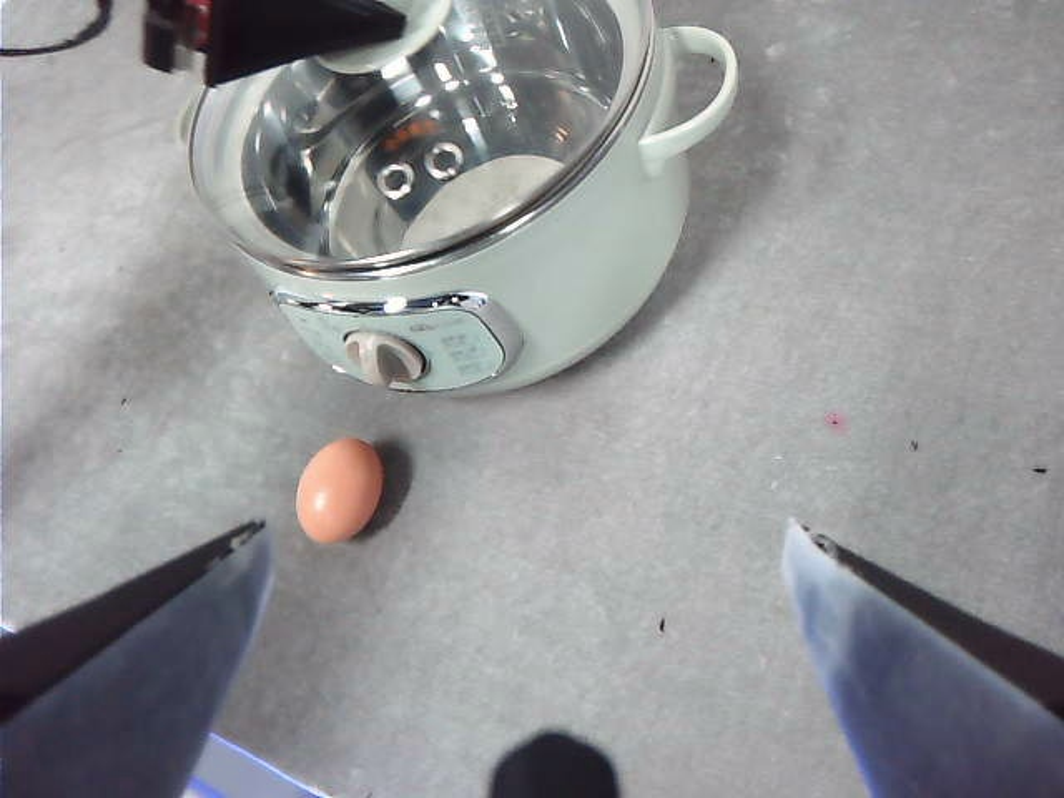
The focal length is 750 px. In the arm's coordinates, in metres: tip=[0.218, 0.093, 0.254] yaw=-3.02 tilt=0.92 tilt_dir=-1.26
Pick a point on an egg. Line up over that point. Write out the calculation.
Egg: pixel (341, 489)
Going straight down, the gripper lands at: (671, 718)
Error right in the picture ≈ -0.160 m
Error up in the picture ≈ 0.110 m
Picture right, in the arm's axes = (cos(yaw), sin(yaw)) = (cos(-3.02), sin(-3.02)) = (-0.993, -0.121)
Picture up, in the arm's axes = (-sin(yaw), cos(yaw)) = (0.121, -0.993)
Move = error right × picture right + error up × picture up = -0.160 × (-0.993, -0.121) + 0.110 × (0.121, -0.993) = (0.172, -0.090) m
Goal = tip + move = (0.218, 0.093) + (0.172, -0.090) = (0.390, 0.003) m
Distance to move = √(0.172² + (-0.090)²) = 0.194 m
Lined up before moving (within 0.02 m)? 0.194 ≥ 0.02, so no
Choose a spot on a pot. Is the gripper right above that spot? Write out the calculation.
Pot: pixel (582, 250)
Going straight down, the gripper lands at: (671, 718)
Error right in the picture ≈ -0.015 m
Error up in the picture ≈ 0.183 m
Picture right, in the arm's axes = (cos(yaw), sin(yaw)) = (cos(-3.02), sin(-3.02)) = (-0.993, -0.121)
Picture up, in the arm's axes = (-sin(yaw), cos(yaw)) = (0.121, -0.993)
Move = error right × picture right + error up × picture up = -0.015 × (-0.993, -0.121) + 0.183 × (0.121, -0.993) = (0.037, -0.180) m
Goal = tip + move = (0.218, 0.093) + (0.037, -0.180) = (0.255, -0.087) m
Distance to move = √(0.037² + (-0.180)²) = 0.184 m
Lined up (within 0.02 m)? 0.184 ≥ 0.02, so no
